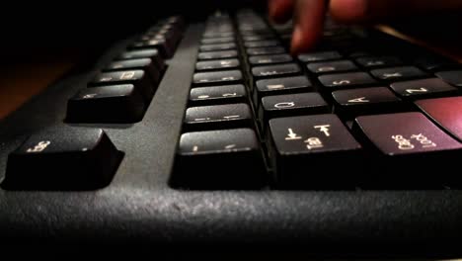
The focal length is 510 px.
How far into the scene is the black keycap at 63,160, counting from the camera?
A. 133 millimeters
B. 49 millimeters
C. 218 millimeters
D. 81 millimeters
D. 81 millimeters

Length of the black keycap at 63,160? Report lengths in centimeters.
1.9 centimeters

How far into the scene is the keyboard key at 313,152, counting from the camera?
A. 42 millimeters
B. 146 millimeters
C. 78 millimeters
C. 78 millimeters

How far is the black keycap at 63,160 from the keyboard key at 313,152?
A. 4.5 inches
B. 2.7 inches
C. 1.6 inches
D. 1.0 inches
C. 1.6 inches

